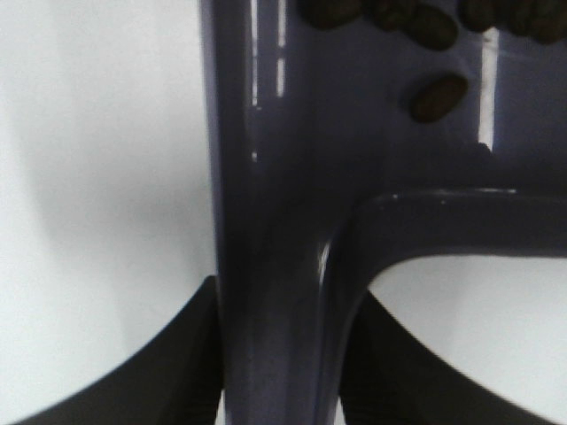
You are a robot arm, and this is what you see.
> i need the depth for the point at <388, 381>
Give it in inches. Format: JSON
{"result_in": 2.9}
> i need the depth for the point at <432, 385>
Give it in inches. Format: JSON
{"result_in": 2.8}
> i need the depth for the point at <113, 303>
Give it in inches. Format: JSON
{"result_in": 5.3}
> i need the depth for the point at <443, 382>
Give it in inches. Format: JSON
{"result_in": 2.8}
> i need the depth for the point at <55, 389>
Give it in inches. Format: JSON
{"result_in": 6.2}
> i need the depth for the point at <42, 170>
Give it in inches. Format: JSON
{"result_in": 4.5}
